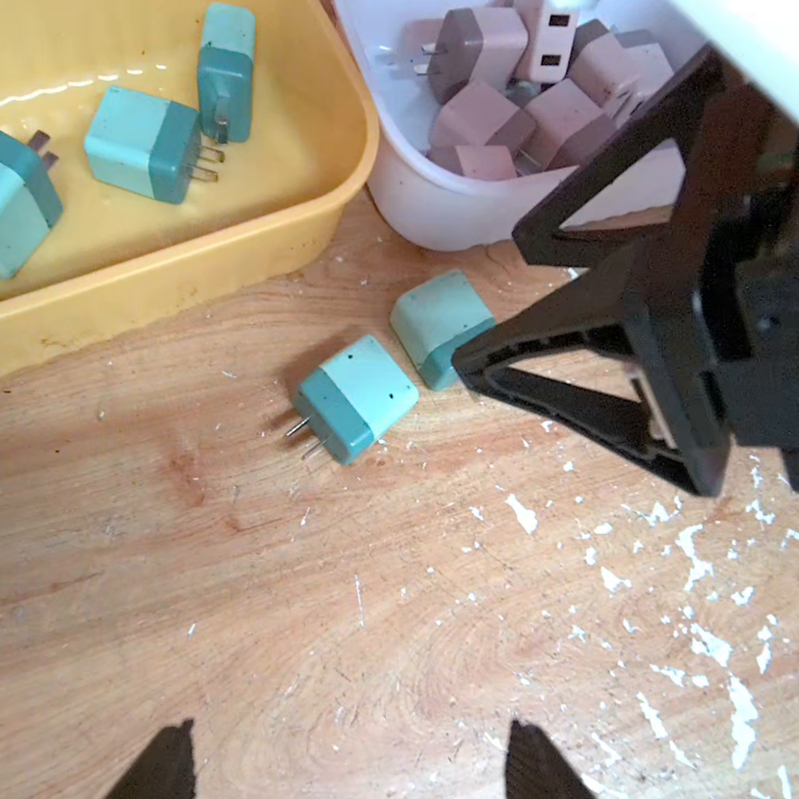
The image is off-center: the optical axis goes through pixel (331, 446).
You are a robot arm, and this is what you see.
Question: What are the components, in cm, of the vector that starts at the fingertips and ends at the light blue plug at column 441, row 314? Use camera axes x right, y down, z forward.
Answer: (4.9, -10.8, 18.0)

